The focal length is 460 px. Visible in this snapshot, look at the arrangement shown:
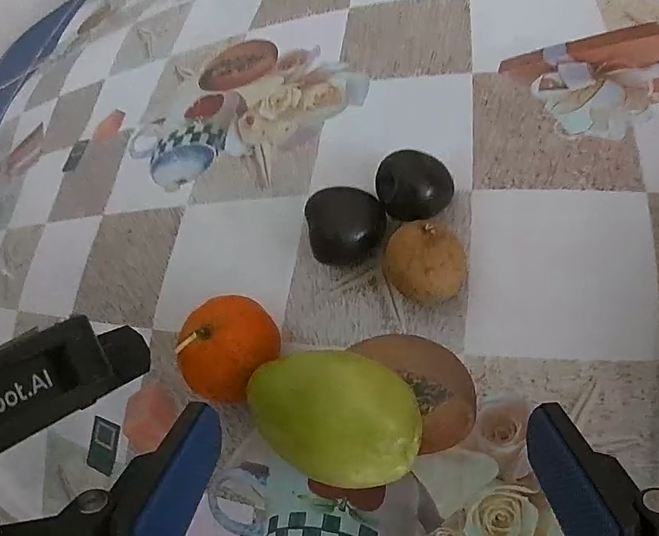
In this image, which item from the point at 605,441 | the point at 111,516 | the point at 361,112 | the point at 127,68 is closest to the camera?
the point at 111,516

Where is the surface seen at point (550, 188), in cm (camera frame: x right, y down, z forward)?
(7.9, -2.9, 14.9)

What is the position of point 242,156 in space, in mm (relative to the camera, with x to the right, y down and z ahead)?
(-42, -53, 211)

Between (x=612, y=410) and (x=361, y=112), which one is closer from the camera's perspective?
(x=612, y=410)

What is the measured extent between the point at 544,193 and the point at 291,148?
0.110 metres

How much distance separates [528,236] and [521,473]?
7.9 cm

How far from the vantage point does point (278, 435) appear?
0.396ft

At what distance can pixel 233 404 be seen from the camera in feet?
0.532

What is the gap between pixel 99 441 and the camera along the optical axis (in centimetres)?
18.0

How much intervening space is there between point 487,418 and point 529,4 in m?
0.193

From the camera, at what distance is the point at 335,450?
0.111m

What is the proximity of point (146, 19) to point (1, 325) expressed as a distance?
0.849ft

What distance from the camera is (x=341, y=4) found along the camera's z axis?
9.08 inches

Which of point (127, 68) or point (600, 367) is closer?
point (600, 367)

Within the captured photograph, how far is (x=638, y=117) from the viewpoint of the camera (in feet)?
0.472

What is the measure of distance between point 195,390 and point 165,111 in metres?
0.179

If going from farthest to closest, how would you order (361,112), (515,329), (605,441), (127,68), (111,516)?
(127,68) > (361,112) > (515,329) > (605,441) > (111,516)

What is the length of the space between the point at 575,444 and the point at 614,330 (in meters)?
0.058

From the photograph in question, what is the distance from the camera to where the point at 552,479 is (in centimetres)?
8.6

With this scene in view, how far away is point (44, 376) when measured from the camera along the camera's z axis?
0.091 m

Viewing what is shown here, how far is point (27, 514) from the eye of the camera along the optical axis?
18.4 centimetres

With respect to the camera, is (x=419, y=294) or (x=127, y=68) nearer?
(x=419, y=294)

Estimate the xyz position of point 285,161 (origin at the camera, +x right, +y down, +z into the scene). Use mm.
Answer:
(-20, -47, 199)
